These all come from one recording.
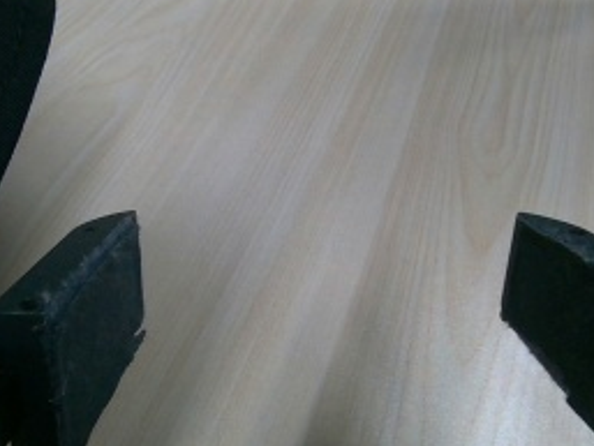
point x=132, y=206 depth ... 7.5 inches
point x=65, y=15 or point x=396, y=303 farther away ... point x=65, y=15
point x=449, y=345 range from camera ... 6.4 inches
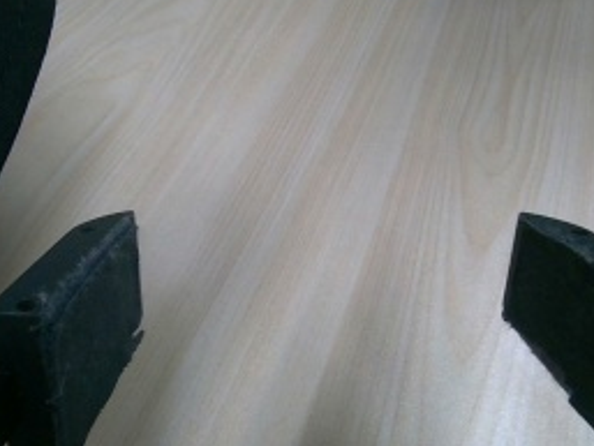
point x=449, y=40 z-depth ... 10.1 inches
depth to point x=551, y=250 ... 3.4 inches
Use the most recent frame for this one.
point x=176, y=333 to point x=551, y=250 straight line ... 4.5 inches
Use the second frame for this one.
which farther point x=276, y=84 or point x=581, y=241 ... point x=276, y=84
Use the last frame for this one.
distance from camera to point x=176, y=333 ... 6.3 inches
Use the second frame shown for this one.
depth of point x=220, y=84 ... 9.0 inches
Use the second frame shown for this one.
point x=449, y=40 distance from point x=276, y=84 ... 3.8 inches
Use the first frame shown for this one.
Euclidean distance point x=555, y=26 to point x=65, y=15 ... 10.3 inches
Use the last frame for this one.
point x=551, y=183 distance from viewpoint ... 8.0 inches
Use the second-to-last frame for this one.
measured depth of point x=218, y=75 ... 9.3 inches
